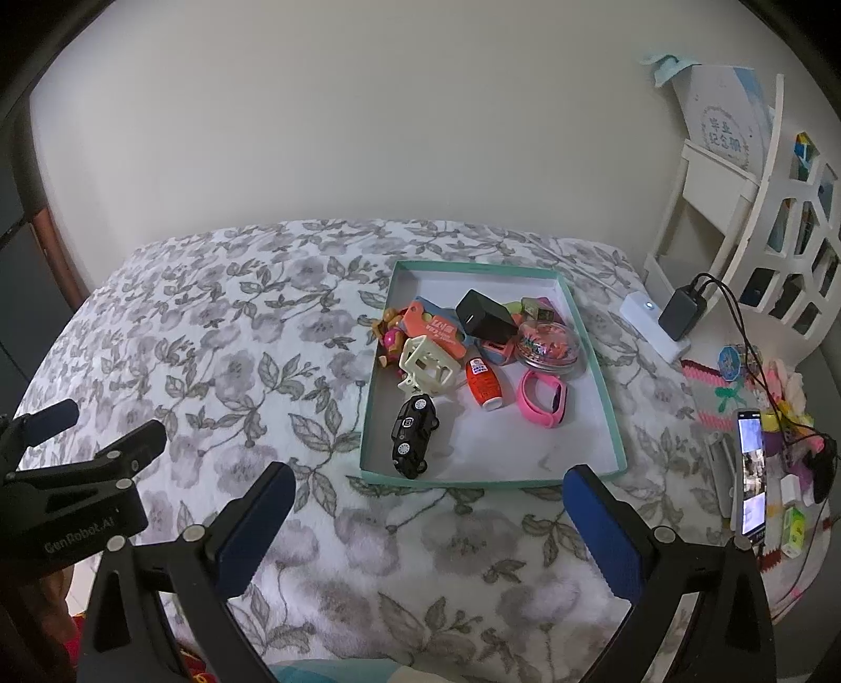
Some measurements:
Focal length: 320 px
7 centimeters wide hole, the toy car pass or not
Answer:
Yes.
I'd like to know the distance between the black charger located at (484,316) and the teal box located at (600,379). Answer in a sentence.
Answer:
The distance from the black charger to the teal box is 13.7 centimeters.
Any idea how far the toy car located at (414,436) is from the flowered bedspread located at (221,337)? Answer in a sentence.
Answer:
The toy car and the flowered bedspread are 30.3 centimeters apart.
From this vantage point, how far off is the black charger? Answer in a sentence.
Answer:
From where the picture was taken, the black charger is about 28.8 centimeters away.
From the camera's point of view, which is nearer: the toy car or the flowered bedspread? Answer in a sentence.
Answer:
Between the flowered bedspread and the toy car, the nearer to the camera turns out to be the toy car.
